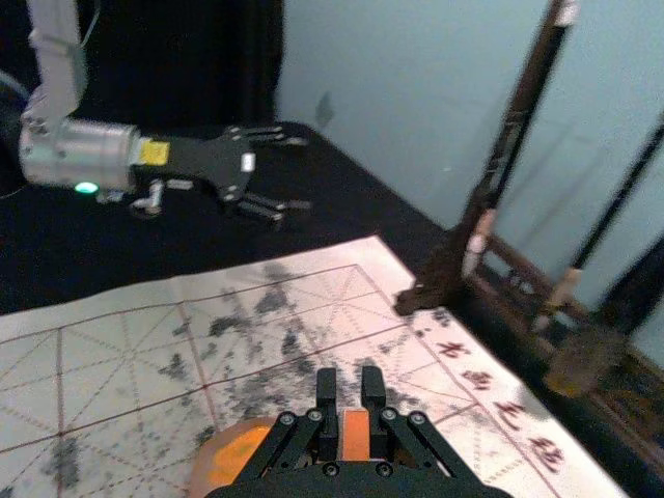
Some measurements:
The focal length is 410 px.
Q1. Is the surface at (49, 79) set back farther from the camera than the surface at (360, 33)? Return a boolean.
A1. false

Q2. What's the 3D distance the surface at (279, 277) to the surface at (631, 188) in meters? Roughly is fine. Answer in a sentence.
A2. A string stretched from the surface at (279, 277) to the surface at (631, 188) would measure 0.31 meters.

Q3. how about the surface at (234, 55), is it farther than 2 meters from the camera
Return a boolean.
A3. false

